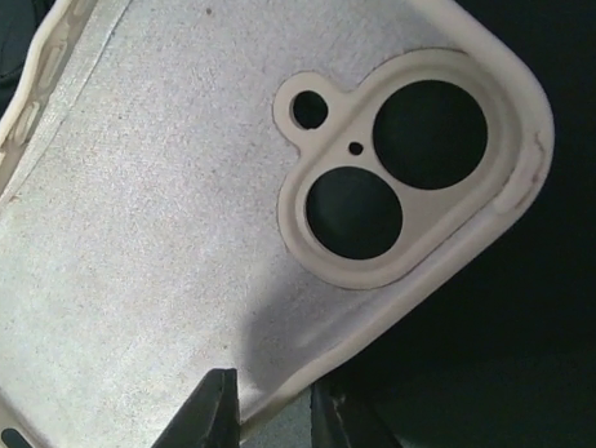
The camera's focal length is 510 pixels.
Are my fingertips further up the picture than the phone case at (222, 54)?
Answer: no
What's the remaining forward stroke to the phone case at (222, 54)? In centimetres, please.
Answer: 1.6
